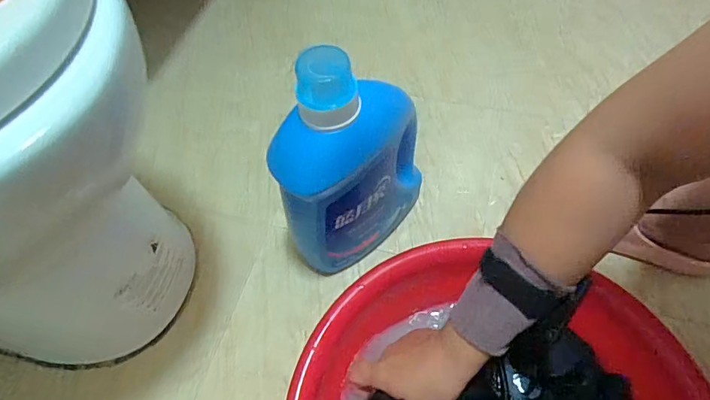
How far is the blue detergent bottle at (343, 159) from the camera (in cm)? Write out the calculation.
Edges: (332, 45), (332, 274)
Physical span ≈ 26.4 cm
Apparent span = 274 − 45 = 229 px
Focal length ≈ 450 px
Depth = focal length × physical span / apparent span = 450 × 26.4 / 229 = 51.9 cm
